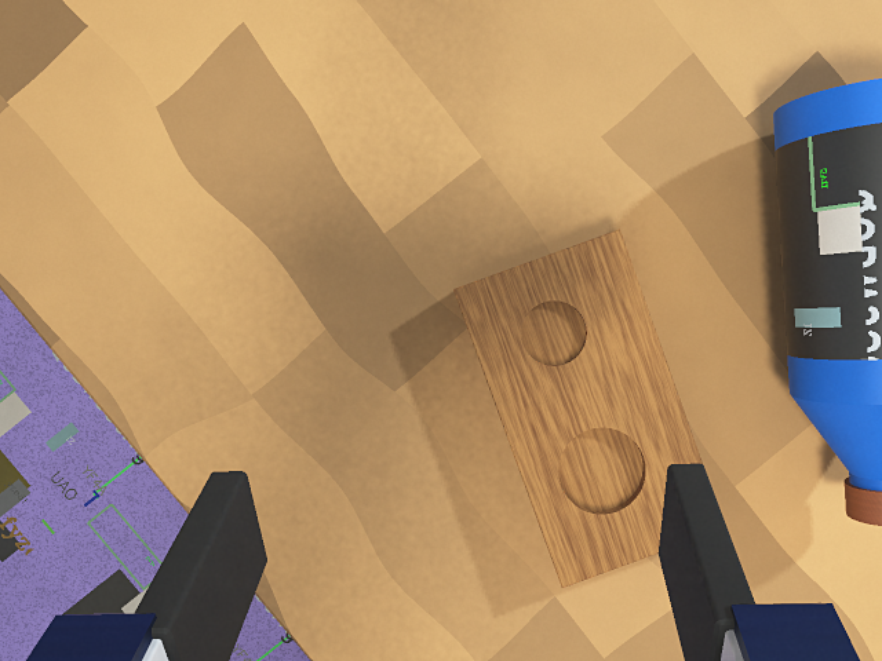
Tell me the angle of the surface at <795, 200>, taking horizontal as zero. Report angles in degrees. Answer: about 77 deg
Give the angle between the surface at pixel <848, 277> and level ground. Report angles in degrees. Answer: about 42 deg
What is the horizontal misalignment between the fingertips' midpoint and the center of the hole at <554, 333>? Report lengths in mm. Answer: about 39 mm
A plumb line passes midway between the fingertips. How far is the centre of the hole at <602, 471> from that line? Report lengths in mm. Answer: about 60 mm
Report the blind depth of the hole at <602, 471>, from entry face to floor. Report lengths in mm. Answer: about 6 mm
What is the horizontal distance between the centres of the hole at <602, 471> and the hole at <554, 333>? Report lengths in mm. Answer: about 60 mm
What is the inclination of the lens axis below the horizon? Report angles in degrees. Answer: about 85 deg
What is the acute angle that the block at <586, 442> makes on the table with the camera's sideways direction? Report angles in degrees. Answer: about 70 deg
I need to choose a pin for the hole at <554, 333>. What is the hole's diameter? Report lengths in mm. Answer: about 27 mm
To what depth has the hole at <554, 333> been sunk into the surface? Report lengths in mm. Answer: about 4 mm
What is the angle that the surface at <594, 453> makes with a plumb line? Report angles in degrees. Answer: about 90 deg
